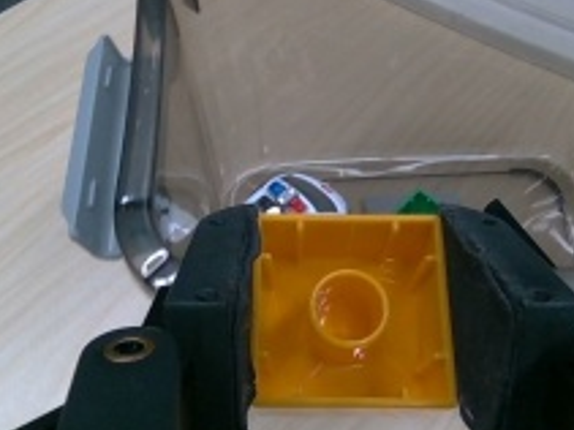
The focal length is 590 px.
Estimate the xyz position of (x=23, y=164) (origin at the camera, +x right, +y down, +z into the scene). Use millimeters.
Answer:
(-148, -28, 333)

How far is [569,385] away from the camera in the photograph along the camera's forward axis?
0.075 metres

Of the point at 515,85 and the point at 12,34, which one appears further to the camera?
the point at 12,34

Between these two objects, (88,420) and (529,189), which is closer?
(88,420)

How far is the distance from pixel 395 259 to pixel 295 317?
22 millimetres

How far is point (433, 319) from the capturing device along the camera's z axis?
9.8 cm

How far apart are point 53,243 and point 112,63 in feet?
0.391

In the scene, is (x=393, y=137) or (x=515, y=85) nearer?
(x=515, y=85)

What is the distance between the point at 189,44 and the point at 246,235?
0.553 feet

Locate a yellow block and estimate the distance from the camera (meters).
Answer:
(349, 311), 0.103 meters

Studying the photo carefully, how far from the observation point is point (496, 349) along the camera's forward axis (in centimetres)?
7.8

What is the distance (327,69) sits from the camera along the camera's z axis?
0.289m

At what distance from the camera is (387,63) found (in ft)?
0.947

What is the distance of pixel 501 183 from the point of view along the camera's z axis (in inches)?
12.86

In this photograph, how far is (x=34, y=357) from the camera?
0.272 metres

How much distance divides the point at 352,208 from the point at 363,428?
4.51 inches

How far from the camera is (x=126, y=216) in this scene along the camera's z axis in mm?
162

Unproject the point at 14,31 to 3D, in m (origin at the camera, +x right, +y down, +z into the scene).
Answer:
(-0.180, -0.122, 0.395)
